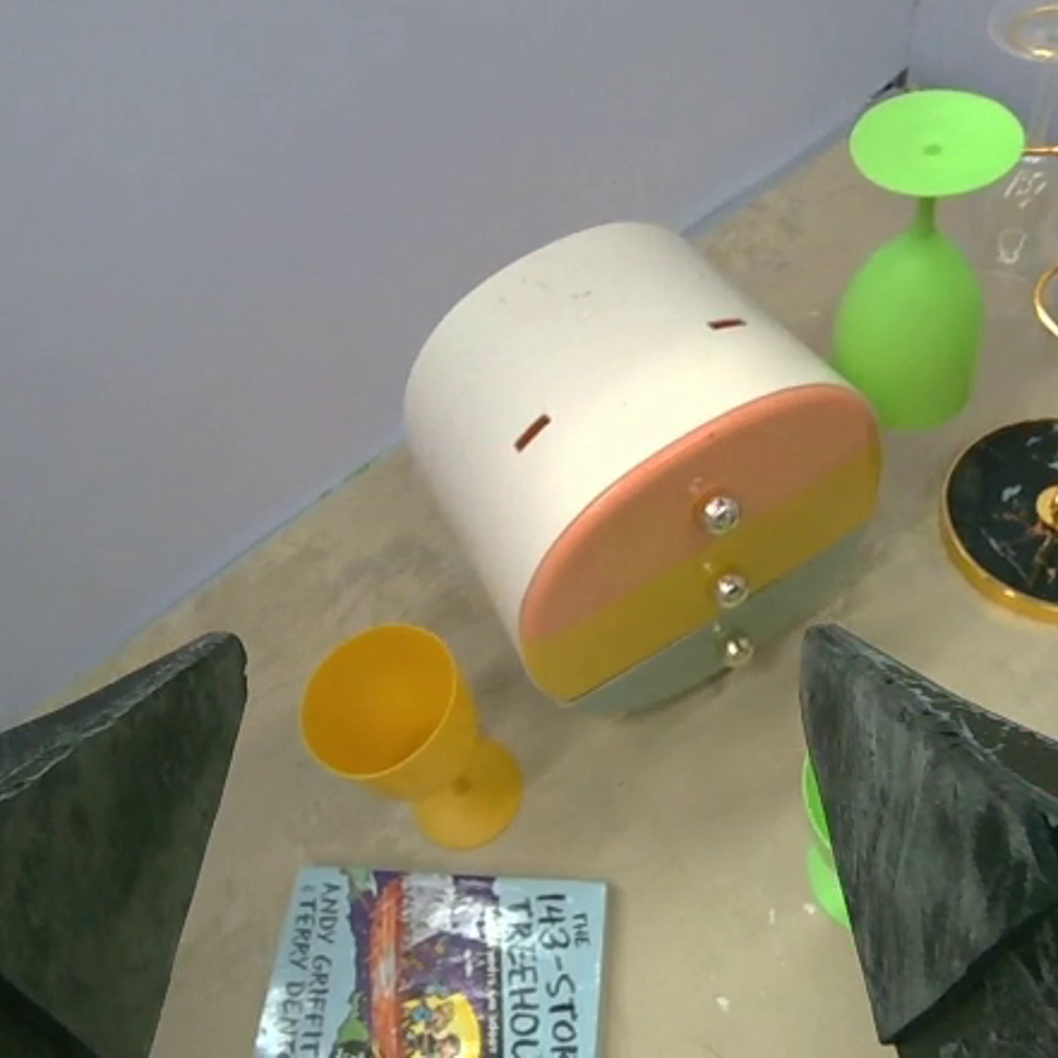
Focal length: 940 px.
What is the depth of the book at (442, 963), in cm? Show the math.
True span ≈ 19.7 cm
Edge pixels: (274, 963), (600, 963)
Span in pixels = 600 − 274 = 326 px
Distance from the camera = focal length × true span ÷ span in pixels = 940 × 19.7 ÷ 326 = 56.8 cm
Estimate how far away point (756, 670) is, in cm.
62.5
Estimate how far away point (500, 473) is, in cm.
47.1
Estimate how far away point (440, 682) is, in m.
0.520
